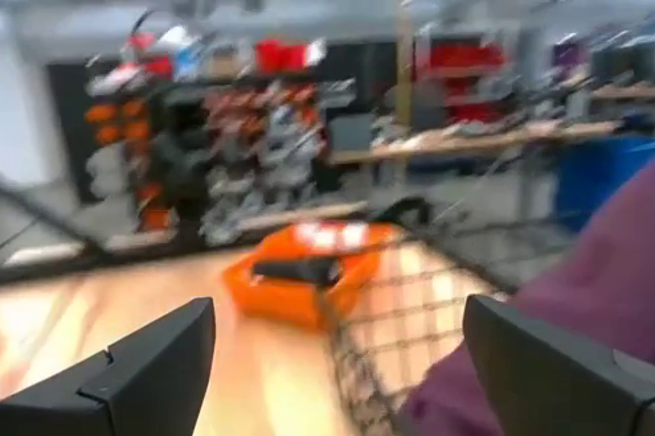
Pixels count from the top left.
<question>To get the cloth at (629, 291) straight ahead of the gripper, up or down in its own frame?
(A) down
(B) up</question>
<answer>(A)</answer>
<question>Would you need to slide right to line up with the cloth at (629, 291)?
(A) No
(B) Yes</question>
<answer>(B)</answer>
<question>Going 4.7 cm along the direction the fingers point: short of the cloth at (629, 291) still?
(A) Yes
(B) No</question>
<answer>(A)</answer>
